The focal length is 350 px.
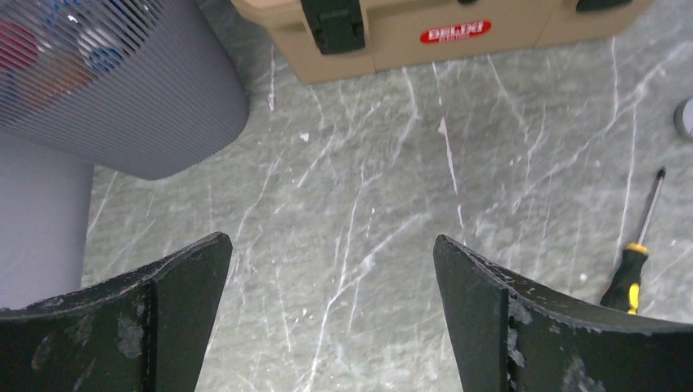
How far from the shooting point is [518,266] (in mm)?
386

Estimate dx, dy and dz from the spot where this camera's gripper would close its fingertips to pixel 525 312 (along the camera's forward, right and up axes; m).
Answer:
(-0.075, 0.044, -0.007)

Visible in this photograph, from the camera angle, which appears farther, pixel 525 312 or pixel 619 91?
pixel 619 91

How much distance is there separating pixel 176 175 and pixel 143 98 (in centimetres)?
17.0

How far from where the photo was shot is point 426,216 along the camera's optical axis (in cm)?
41.7

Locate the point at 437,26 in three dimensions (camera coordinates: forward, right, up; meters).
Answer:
(0.386, 0.101, 0.189)

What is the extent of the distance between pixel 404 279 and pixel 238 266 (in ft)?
0.670

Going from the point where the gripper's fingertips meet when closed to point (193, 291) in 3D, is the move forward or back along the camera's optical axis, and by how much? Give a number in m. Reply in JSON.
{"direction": "back", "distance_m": 0.037}

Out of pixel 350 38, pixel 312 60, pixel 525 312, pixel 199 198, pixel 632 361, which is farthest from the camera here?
pixel 199 198

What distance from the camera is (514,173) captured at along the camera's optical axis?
0.412 metres

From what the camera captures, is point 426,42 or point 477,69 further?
point 477,69

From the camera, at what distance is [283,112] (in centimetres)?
48.4

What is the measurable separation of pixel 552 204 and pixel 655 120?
156mm

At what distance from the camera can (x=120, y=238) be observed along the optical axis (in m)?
0.478

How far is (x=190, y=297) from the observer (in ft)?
0.363

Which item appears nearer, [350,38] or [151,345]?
[151,345]

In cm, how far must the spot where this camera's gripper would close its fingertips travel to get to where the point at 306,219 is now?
29.4

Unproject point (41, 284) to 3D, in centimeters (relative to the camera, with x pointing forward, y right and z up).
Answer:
(43.7, -38.2, -10.8)

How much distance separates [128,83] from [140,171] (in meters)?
0.173

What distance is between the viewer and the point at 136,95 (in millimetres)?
328

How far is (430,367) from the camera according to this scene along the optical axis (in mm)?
376

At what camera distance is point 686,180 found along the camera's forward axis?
1.246ft

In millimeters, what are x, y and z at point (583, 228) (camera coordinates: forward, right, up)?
(385, 262, -33)

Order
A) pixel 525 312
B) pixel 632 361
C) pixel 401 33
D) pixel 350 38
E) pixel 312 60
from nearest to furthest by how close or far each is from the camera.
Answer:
pixel 632 361, pixel 525 312, pixel 350 38, pixel 401 33, pixel 312 60

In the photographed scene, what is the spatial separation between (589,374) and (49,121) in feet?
1.340

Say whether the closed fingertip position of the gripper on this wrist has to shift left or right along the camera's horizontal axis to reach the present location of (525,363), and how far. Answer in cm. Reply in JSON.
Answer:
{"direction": "right", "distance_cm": 4.4}

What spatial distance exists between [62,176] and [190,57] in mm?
299
